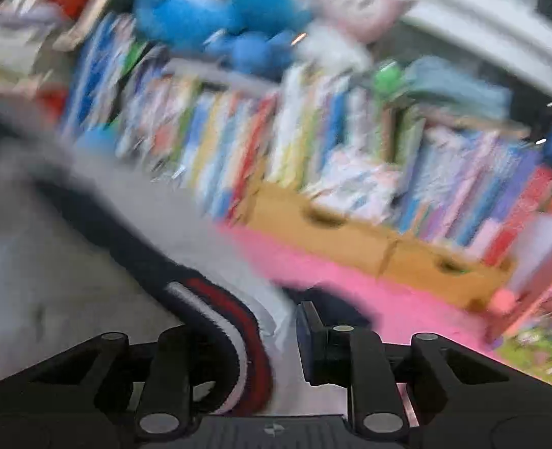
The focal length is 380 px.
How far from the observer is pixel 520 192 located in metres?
0.589

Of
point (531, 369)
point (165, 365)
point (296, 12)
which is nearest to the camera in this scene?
point (165, 365)

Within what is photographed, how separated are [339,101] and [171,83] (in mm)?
284

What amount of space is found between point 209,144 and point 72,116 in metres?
0.252

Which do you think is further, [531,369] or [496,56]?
[496,56]

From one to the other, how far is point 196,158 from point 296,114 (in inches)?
7.38

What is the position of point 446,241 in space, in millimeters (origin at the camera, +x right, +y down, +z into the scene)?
(297, 30, 622)

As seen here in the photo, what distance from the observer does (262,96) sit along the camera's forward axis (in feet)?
1.934

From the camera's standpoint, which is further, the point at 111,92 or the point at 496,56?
the point at 496,56

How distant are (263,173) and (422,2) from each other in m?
0.491

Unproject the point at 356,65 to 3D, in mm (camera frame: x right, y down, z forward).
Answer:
(145, -287, 640)

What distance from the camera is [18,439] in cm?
4.5

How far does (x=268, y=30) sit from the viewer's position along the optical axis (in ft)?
1.889

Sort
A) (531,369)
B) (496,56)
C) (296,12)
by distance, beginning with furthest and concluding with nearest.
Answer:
(496,56) → (296,12) → (531,369)

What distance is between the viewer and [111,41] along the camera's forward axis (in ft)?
1.803

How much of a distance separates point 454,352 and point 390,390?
1.00 inches

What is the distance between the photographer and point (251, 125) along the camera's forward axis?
1.994 feet

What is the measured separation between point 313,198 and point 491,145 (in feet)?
1.071

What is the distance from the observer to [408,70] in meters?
0.640

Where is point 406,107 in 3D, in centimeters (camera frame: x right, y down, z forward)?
(22.5, -20.1, 61.4)

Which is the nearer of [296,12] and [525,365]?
[525,365]

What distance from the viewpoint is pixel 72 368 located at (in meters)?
0.076

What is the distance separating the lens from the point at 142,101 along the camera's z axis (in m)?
0.601
